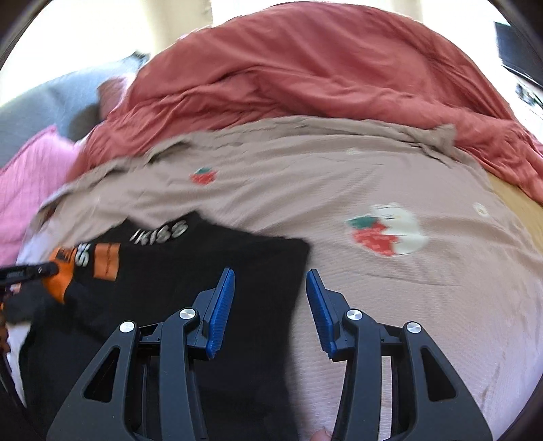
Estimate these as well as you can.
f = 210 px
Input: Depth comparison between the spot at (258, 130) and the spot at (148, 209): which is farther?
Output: The spot at (258, 130).
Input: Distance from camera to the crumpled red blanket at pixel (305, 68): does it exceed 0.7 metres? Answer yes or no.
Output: No.
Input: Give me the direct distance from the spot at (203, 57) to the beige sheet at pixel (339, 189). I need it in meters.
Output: 0.483 metres.
